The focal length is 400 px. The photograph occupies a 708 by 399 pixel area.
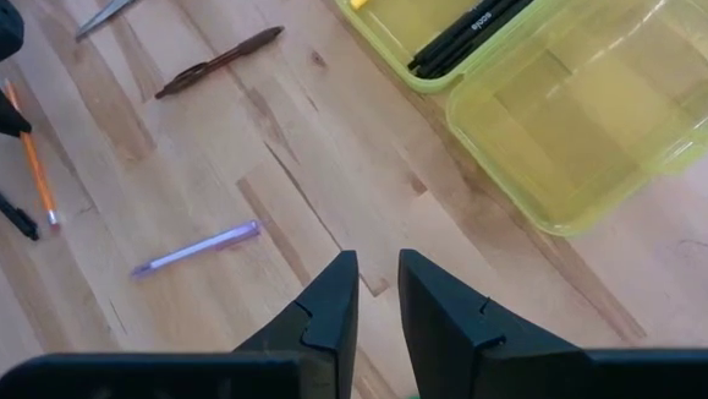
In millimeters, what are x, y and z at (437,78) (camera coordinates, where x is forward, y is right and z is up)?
(306, 63, 92)

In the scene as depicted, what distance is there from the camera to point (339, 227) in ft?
1.098

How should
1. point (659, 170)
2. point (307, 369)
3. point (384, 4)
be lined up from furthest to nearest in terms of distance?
point (384, 4) > point (659, 170) > point (307, 369)

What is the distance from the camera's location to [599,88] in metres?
0.308

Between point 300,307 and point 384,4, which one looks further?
point 384,4

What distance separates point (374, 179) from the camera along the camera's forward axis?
33.4 cm

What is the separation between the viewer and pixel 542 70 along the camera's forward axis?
0.318 metres

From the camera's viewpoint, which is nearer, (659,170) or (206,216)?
(659,170)

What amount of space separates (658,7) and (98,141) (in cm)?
50.6

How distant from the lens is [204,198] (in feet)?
1.190

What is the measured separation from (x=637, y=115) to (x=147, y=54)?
1.444 ft

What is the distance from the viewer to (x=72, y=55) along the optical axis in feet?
1.365

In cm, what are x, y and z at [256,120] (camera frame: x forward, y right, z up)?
(36.3, -8.9, 7.2)

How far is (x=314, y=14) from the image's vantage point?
36.5cm

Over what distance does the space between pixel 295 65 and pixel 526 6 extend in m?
0.199

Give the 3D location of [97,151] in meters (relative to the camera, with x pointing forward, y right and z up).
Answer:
(0.393, -0.258, 0.049)

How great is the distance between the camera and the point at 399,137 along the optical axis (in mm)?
335

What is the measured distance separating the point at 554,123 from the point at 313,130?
195 millimetres

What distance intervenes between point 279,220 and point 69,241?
22.2 cm

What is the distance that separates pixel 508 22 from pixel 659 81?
0.120m

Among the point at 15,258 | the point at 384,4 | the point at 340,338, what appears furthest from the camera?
the point at 15,258

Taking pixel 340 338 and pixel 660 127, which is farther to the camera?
pixel 660 127

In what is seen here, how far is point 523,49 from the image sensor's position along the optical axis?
12.70 inches
